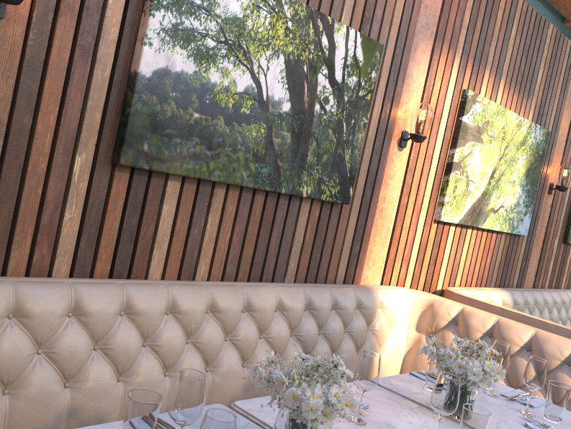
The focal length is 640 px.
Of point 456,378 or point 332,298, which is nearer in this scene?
point 456,378

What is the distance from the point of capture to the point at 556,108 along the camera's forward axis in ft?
19.8

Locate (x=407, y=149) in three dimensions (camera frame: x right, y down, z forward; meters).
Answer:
(0.84, -0.45, 4.37)

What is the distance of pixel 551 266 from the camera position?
673 cm

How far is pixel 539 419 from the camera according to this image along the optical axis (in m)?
2.70

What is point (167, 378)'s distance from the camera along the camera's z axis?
284cm

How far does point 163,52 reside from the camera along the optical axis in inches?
107

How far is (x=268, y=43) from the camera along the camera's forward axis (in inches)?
124

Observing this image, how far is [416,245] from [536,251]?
7.58 ft

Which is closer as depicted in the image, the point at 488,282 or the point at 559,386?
the point at 559,386

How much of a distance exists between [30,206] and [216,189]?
37.4 inches

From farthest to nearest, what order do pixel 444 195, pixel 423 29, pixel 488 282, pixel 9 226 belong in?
pixel 488 282 → pixel 444 195 → pixel 423 29 → pixel 9 226

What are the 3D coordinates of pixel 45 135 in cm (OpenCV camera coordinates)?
(-94, -31, 249)

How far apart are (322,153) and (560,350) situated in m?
1.77

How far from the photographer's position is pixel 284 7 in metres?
3.18

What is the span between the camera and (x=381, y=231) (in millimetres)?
4333

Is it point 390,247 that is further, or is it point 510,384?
point 390,247

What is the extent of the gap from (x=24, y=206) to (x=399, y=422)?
1.64 metres

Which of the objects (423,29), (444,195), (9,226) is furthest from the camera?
(444,195)

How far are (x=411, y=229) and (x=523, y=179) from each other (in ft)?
5.52

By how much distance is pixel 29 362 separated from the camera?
7.72ft

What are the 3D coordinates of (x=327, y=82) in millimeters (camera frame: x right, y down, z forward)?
(237, -735, 3526)

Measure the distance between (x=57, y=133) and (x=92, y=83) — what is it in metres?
0.25
